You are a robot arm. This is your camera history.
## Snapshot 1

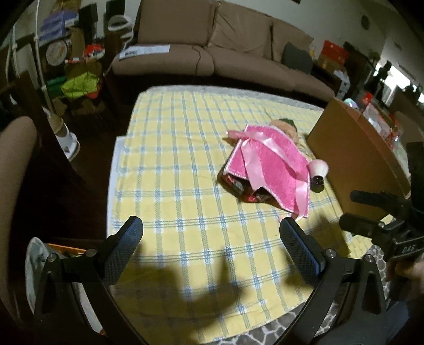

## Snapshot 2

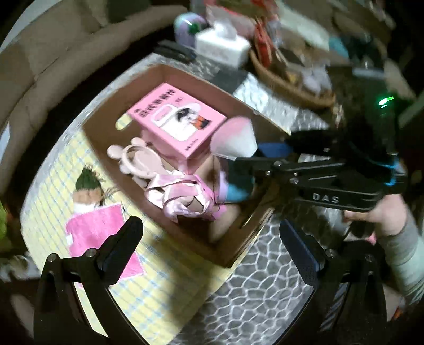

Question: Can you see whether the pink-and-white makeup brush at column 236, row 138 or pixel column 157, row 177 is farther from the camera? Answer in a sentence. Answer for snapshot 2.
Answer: In terms of distance to the camera, between the pink-and-white makeup brush at column 236, row 138 and pixel column 157, row 177 the larger belongs to pixel column 157, row 177.

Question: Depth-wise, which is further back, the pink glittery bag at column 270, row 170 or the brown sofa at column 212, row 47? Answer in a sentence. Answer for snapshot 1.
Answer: When the pink glittery bag at column 270, row 170 and the brown sofa at column 212, row 47 are compared by camera distance, the farther is the brown sofa.

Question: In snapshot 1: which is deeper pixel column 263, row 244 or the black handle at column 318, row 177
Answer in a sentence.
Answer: Out of pixel column 263, row 244 and the black handle at column 318, row 177, the one further from the camera is the black handle at column 318, row 177.

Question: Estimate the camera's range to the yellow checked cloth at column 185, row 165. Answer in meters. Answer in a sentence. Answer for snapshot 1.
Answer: Measured from the camera, the yellow checked cloth at column 185, row 165 is 0.268 m away.

